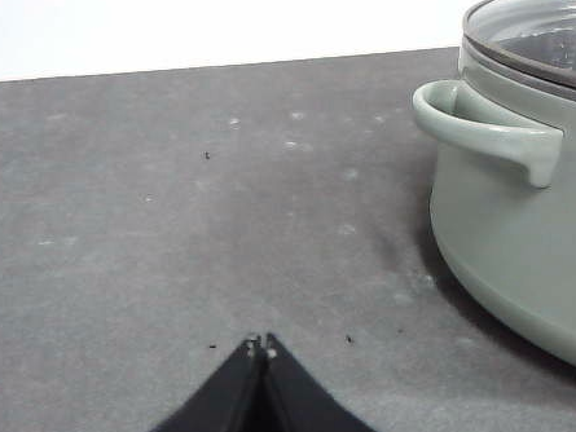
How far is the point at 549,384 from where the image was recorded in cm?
27.7

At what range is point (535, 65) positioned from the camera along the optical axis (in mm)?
247

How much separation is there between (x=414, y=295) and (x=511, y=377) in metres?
0.072

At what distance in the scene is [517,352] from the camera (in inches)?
11.68

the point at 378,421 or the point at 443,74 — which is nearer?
the point at 378,421

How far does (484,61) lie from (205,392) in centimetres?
22.4

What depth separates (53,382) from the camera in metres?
0.284

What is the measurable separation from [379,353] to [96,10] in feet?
1.976

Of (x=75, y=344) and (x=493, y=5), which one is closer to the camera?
(x=75, y=344)

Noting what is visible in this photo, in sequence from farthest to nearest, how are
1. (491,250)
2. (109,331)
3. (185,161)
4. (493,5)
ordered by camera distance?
(185,161) > (493,5) > (109,331) > (491,250)

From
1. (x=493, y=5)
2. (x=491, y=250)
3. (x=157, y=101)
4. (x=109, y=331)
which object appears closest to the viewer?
(x=491, y=250)

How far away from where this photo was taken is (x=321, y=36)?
77.6 cm

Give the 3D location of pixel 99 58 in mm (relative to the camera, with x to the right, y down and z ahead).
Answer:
(-242, -202, 751)

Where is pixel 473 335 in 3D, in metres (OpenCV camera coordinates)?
(0.096, 0.062, 0.308)

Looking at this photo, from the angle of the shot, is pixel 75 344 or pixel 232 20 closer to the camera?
pixel 75 344

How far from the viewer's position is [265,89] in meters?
0.670

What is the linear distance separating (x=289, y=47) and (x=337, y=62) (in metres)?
0.072

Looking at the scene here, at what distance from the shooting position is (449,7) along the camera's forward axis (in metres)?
0.780

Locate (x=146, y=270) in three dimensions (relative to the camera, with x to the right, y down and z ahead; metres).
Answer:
(-0.089, 0.035, 0.366)

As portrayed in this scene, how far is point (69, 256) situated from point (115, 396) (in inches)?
5.38

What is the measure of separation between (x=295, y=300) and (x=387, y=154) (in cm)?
21.3

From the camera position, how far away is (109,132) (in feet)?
1.891

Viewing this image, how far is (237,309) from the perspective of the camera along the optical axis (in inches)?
13.01
